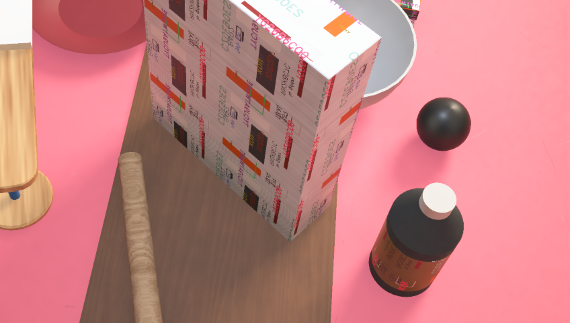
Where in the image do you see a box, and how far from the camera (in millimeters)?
(262, 95), 630 millimeters

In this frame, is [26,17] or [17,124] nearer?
[17,124]

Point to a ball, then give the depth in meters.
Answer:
(443, 124), 0.809 meters

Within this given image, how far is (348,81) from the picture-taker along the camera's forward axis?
582 mm

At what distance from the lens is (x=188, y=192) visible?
0.792 metres

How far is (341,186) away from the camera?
0.818 m

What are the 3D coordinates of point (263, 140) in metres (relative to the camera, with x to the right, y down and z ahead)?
(-0.019, -0.019, 0.679)

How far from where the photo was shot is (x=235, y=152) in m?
0.736

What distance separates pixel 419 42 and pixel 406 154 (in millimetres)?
172

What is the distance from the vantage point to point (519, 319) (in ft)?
2.475

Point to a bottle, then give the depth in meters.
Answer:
(416, 239), 0.670 meters

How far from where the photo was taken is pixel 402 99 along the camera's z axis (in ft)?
2.922

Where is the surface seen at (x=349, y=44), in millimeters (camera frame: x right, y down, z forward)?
(48, -89, 567)

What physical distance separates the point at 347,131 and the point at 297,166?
5.5cm

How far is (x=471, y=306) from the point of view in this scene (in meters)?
0.757

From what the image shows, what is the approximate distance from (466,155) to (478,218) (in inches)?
3.17

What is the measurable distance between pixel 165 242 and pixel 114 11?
0.316 metres

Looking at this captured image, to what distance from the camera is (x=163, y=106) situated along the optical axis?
797 millimetres

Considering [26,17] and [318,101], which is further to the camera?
[26,17]

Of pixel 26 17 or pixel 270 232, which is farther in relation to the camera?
pixel 270 232
